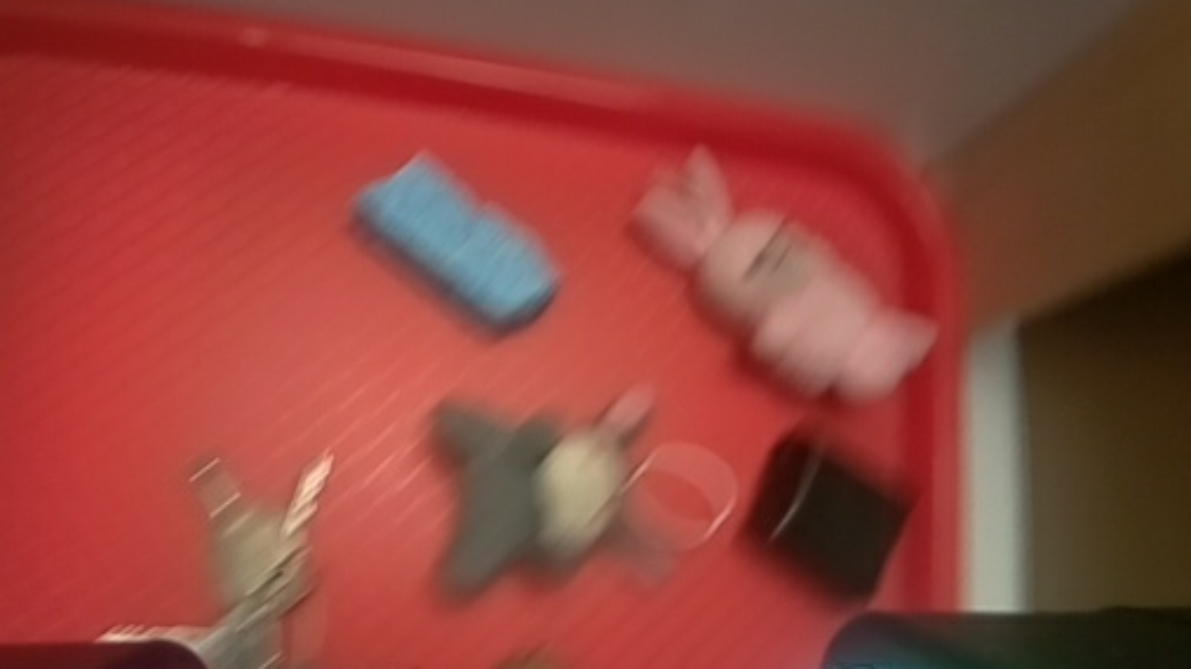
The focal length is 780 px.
### Would a robot that believes the pink bunny at (774, 280) is further left than the blue sponge at (419, 210) in this view be mistaken?
[a] yes
[b] no
a

### Should I tell a person facing the camera to turn to their left from the blue sponge at (419, 210) to find the pink bunny at (774, 280)?
[a] no
[b] yes
b

### Does hugging the left side of the frame give more or less clearance from the red tray at (83, 275) than hugging the right side?
[a] less
[b] more
a

